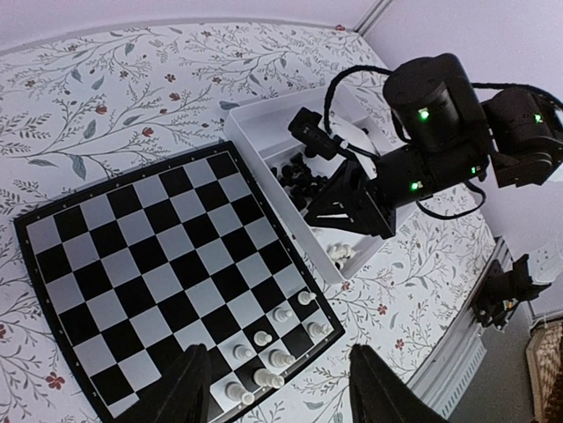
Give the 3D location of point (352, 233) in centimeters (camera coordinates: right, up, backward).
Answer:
(10.5, -3.8, -42.3)

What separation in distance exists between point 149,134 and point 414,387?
20.37 inches

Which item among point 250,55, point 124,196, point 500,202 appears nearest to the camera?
point 124,196

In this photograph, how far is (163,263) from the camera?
0.925ft

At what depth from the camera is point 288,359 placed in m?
0.271

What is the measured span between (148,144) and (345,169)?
23.7 centimetres

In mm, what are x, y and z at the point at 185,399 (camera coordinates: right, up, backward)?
(-27, -55, -71)

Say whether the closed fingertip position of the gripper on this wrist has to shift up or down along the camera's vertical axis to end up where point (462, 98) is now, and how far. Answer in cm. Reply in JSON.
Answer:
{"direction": "up", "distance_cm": 13.3}

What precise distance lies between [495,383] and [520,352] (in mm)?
175

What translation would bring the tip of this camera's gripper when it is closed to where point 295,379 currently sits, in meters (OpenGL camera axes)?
(0.018, -0.145, -0.211)

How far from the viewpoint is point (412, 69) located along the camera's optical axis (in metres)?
0.209

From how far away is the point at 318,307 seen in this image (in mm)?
338

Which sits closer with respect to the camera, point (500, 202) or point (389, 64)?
point (500, 202)

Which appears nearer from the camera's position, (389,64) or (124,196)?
(124,196)

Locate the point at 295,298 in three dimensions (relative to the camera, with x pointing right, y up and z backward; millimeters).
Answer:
(18, -103, -330)

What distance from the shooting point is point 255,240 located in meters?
0.338

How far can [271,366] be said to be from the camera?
0.285m

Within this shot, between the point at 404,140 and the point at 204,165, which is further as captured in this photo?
the point at 204,165

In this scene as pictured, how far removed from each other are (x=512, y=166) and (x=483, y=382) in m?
0.502

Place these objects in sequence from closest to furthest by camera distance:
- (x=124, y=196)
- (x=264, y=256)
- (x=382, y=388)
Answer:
(x=382, y=388) → (x=124, y=196) → (x=264, y=256)

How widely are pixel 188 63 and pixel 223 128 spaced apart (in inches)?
5.35

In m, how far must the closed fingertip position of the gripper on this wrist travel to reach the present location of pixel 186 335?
0.205

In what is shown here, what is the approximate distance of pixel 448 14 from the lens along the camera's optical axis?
23.09 inches

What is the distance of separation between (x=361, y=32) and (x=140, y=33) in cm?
65.6

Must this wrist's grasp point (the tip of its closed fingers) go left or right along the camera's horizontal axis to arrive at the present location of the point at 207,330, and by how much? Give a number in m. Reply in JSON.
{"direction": "left", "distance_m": 0.071}

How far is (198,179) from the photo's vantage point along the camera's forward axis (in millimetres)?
336

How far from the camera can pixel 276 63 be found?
517mm
